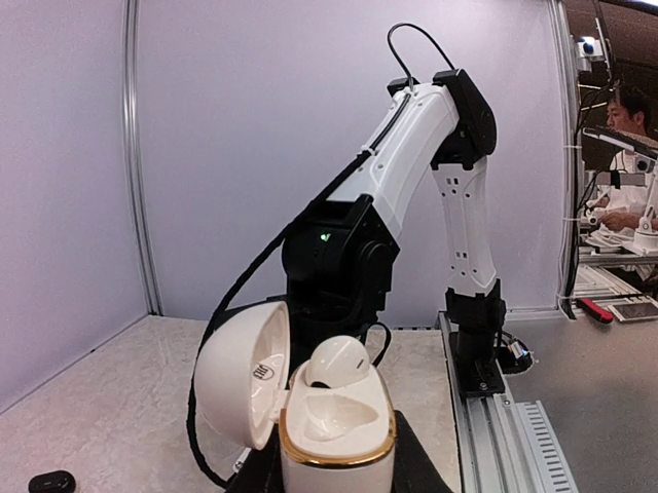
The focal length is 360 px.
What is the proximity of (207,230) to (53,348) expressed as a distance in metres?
0.453

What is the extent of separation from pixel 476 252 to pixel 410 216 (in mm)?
287

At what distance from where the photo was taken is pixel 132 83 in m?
0.781

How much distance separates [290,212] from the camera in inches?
31.03

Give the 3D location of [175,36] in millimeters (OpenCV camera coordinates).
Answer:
(-385, -524, 742)

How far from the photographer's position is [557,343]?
563mm

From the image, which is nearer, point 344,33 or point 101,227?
point 344,33

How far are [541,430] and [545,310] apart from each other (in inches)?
15.99

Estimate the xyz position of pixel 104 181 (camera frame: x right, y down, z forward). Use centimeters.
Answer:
(-53.6, -15.7, 74.0)

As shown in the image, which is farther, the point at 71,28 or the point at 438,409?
the point at 71,28

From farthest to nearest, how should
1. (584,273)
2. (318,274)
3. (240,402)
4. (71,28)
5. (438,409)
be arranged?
1. (584,273)
2. (71,28)
3. (438,409)
4. (318,274)
5. (240,402)

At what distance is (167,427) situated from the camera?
433mm

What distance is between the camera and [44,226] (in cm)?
56.9

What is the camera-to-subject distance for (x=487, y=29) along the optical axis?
612 mm

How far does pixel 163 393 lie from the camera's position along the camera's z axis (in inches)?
20.33

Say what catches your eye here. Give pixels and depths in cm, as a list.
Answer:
- open white charging case [336,437]: 5.9 cm

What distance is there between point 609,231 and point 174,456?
1.488 metres

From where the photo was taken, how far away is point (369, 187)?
10.98 inches
